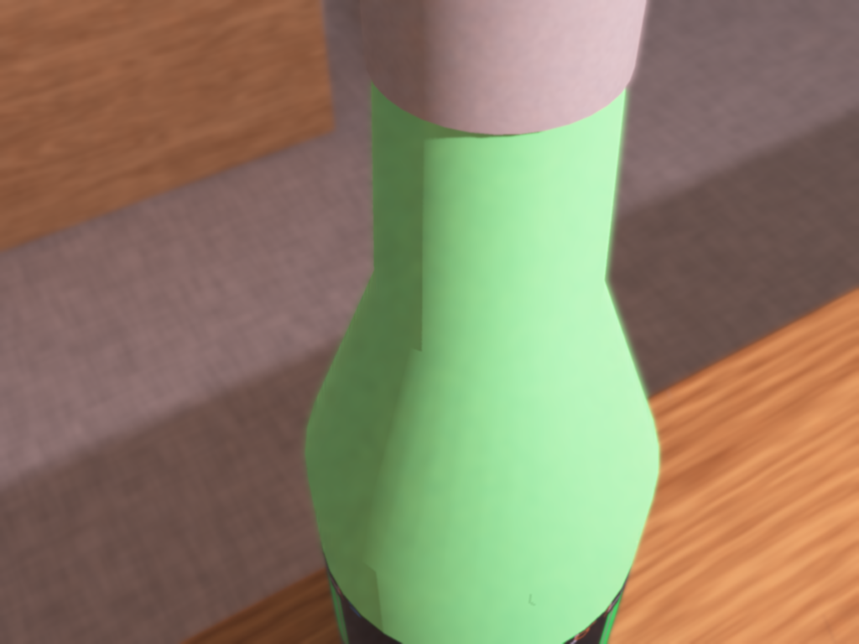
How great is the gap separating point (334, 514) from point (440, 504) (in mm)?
23

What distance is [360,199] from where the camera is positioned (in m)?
1.319

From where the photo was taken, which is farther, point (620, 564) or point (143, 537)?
point (143, 537)

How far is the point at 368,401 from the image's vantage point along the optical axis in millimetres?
137

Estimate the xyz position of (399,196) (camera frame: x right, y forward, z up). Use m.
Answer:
(-0.003, 0.110, 0.014)

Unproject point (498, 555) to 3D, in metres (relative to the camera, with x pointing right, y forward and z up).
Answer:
(0.010, 0.140, -0.034)

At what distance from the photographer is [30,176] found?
1.206 meters

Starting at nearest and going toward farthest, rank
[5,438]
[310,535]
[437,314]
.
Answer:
[437,314] < [310,535] < [5,438]

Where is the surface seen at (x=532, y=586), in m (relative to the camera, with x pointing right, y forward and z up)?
(0.015, 0.144, -0.040)

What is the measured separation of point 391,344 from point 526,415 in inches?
0.80

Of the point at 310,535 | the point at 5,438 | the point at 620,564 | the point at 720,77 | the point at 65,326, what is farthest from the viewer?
the point at 720,77

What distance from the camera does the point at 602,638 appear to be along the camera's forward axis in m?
0.182

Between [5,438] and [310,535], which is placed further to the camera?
[5,438]

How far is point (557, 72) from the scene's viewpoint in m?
0.092

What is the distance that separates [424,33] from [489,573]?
82mm

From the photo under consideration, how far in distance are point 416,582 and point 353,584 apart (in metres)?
0.019

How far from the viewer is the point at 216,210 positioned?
130.9 cm

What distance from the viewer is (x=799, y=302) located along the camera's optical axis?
118.5 centimetres

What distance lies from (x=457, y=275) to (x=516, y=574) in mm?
53

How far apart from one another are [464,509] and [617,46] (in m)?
0.069

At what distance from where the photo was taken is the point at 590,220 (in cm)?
11.2

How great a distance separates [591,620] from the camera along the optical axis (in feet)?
0.543
